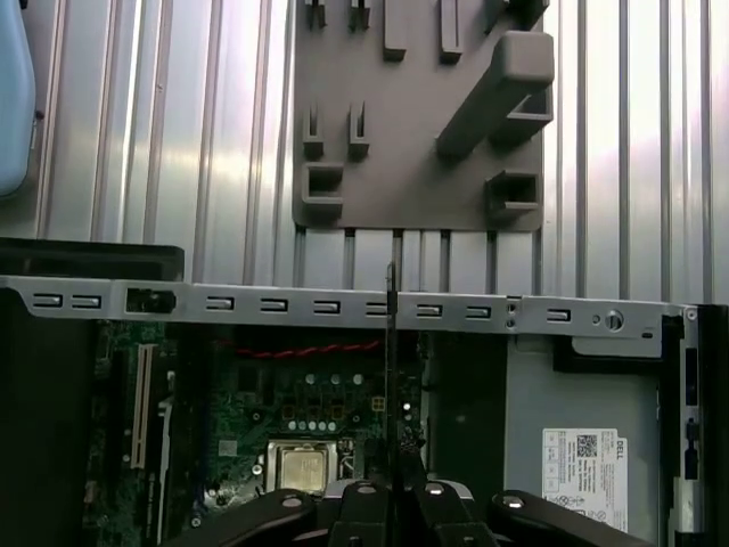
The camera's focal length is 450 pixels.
sensor-to-point x=295, y=124 distance	14.2 in.
sensor-to-point x=677, y=430 distance	8.2 in.
sensor-to-point x=471, y=156 distance	14.7 in.
sensor-to-point x=461, y=286 distance	14.7 in.
sensor-to-point x=654, y=441 distance	8.5 in.
sensor-to-point x=607, y=245 distance	15.2 in.
depth reading for point x=365, y=68	14.5 in.
